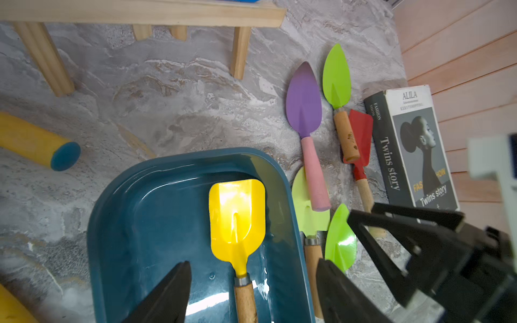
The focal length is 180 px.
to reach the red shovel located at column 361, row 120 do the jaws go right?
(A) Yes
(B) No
A
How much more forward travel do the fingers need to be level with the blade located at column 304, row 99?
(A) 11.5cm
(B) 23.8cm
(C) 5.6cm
B
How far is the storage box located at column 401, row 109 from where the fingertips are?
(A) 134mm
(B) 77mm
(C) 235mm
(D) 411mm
D
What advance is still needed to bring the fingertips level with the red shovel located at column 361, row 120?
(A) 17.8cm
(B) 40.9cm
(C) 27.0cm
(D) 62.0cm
C
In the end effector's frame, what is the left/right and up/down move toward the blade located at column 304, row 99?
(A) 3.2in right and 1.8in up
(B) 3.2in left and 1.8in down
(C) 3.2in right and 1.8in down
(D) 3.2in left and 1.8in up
A
